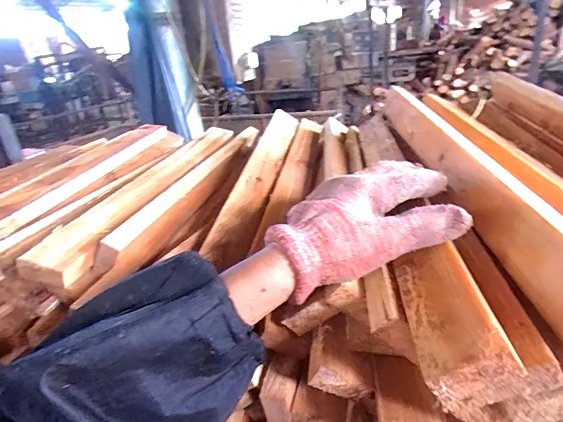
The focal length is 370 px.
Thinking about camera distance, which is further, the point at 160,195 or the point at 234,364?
the point at 160,195

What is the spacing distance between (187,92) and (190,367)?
1500 mm

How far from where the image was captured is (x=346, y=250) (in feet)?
0.791

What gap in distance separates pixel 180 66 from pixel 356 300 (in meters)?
1.422

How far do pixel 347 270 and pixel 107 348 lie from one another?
5.91 inches

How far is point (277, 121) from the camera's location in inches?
25.43

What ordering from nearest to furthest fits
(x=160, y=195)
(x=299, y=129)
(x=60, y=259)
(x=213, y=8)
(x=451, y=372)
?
(x=451, y=372)
(x=60, y=259)
(x=160, y=195)
(x=299, y=129)
(x=213, y=8)

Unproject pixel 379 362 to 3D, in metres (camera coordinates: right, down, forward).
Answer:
(0.071, 0.110, 0.270)

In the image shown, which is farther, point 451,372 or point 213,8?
point 213,8

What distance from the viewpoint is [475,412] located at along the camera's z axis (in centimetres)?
20.1

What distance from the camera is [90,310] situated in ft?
0.846

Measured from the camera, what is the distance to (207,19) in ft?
4.352

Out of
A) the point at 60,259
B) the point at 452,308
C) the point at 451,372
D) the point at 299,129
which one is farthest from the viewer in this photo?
the point at 299,129

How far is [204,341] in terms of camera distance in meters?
0.220

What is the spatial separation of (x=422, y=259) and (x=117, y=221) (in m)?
0.286

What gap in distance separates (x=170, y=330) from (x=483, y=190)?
242 mm

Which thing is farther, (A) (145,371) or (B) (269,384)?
(B) (269,384)

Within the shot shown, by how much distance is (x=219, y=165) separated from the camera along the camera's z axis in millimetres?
567

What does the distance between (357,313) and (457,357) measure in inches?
3.49

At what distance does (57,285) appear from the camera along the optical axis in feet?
1.017

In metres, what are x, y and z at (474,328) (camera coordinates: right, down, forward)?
(0.095, 0.058, 0.183)

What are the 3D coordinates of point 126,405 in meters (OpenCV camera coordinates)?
(-0.093, 0.117, 0.223)

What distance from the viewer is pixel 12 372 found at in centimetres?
20.4
